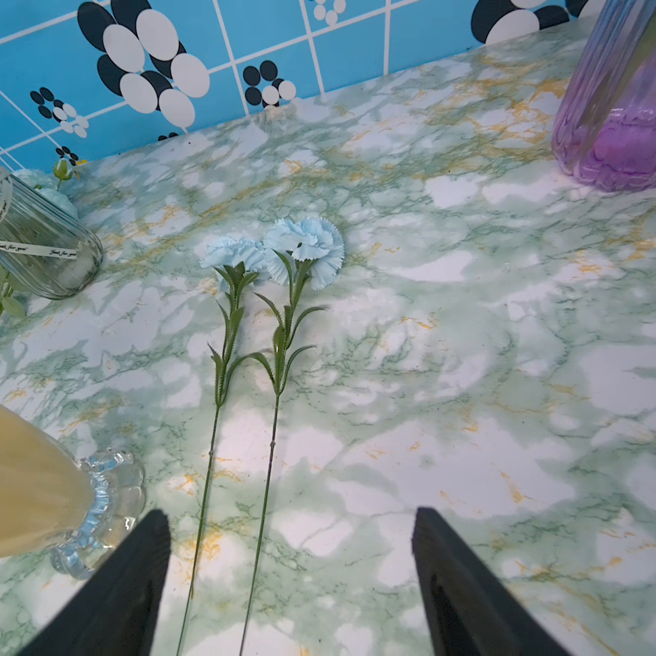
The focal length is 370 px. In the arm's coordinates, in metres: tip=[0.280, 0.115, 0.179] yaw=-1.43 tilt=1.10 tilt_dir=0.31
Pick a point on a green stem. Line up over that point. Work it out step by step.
Green stem: at (277, 397)
Spot straight below the gripper: (369, 570)
Error right in the image ≈ -0.054 m
Error up in the image ≈ 0.108 m
Image right, in the arm's axes = (cos(yaw), sin(yaw)) = (cos(-1.43), sin(-1.43)) = (0.140, -0.990)
Image up, in the arm's axes = (-sin(yaw), cos(yaw)) = (0.990, 0.140)
Move = error right × image right + error up × image up = -0.054 × (0.140, -0.990) + 0.108 × (0.990, 0.140) = (0.099, 0.069) m
New position = tip + move = (0.280, 0.115) + (0.099, 0.069) = (0.379, 0.184) m
Distance to move = √(0.099² + 0.069²) = 0.121 m
Lined up before the move (within 0.02 m)? 0.121 ≥ 0.02, so no
